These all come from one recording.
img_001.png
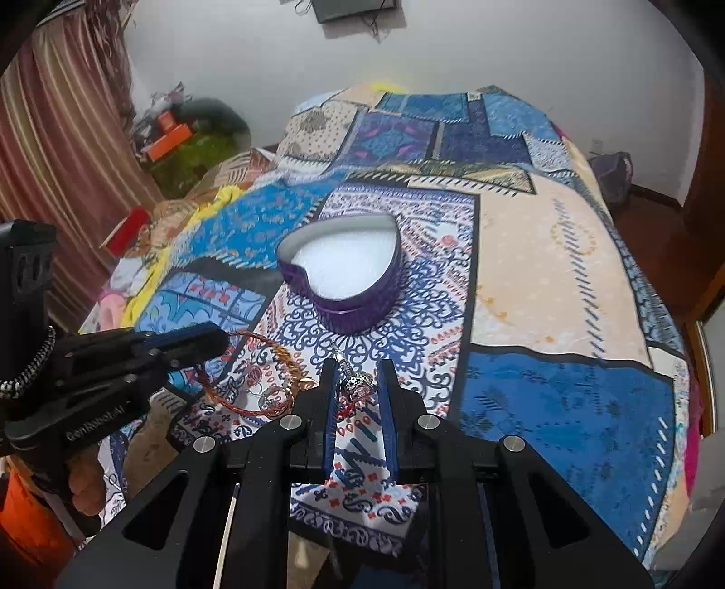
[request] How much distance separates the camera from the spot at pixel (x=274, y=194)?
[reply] 37.8cm.
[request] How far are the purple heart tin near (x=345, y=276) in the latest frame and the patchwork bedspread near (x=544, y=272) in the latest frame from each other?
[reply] 16.6cm.
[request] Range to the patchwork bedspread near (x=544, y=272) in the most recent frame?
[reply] 19.5cm.
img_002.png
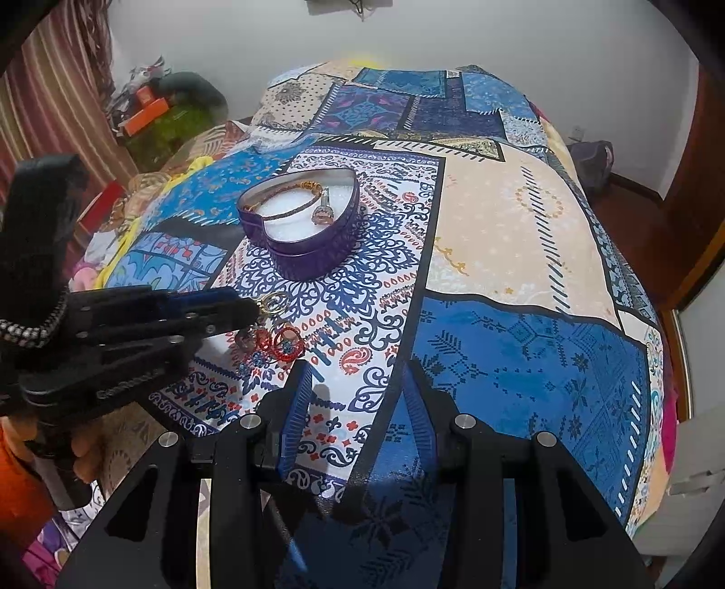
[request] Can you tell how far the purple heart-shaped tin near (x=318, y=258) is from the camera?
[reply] 18.0cm.
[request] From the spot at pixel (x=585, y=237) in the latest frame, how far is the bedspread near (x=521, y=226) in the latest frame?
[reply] 7.5cm.
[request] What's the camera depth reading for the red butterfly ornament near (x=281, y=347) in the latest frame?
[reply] 15.7cm.
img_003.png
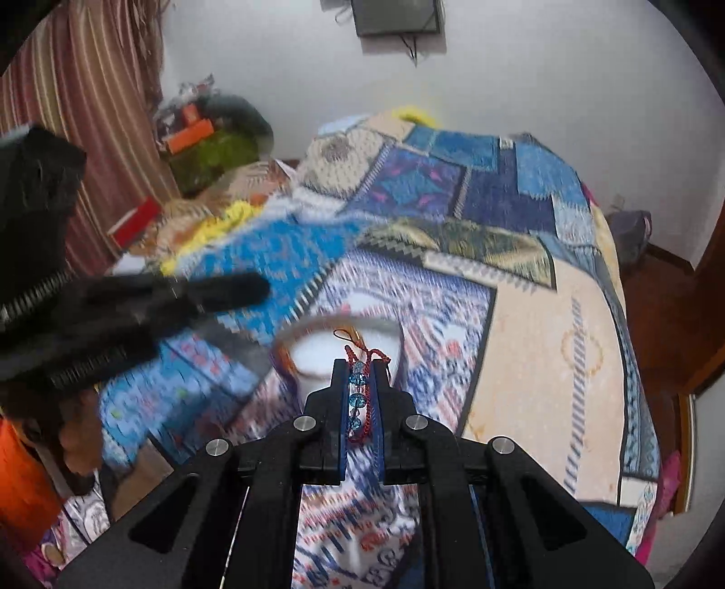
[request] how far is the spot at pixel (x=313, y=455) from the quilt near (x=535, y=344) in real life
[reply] 23.3cm.
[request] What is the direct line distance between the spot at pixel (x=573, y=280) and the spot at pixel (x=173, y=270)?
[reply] 61.9cm.
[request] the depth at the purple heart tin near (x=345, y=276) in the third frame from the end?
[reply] 19.6cm.
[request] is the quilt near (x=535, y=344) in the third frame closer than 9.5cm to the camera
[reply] No.
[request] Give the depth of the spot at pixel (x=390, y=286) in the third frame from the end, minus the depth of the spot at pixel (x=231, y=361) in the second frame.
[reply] 2.9cm.
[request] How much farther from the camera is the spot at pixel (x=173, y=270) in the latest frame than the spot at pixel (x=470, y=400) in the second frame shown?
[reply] 31.5cm.
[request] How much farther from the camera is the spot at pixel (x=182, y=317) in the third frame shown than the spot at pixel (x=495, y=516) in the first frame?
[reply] 4.9cm.
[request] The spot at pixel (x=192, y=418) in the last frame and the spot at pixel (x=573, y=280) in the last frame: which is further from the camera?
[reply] The spot at pixel (x=573, y=280) in the last frame.
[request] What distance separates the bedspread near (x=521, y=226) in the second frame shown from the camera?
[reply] 20.5cm.
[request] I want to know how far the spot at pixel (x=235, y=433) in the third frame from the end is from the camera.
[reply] 15.4cm.
